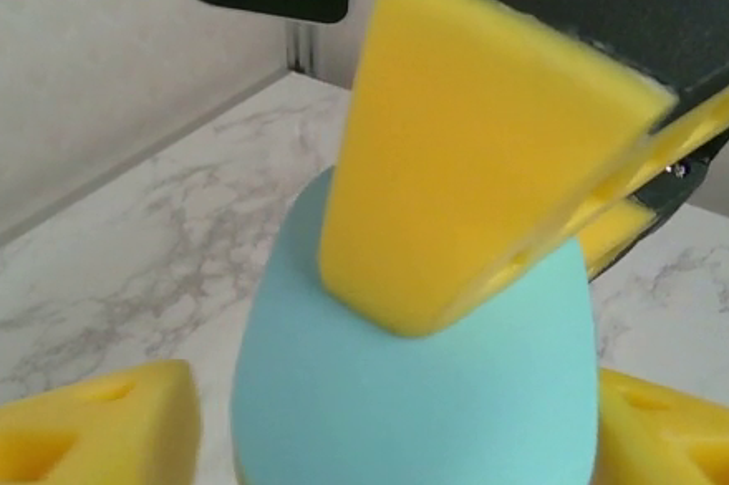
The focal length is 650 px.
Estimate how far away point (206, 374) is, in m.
0.477
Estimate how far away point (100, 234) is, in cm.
59.9
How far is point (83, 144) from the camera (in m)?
0.669
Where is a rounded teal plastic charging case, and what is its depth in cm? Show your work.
Pixel: (410, 465)
Opposite edges: (239, 357), (594, 459)
Span in the image = √((594 - 239)² + (459 - 357)²) = 369 px
Physical span ≈ 4.2 cm
Distance = focal length · physical span / span in the image = 650 · 4.2 / 369 = 7.4 cm
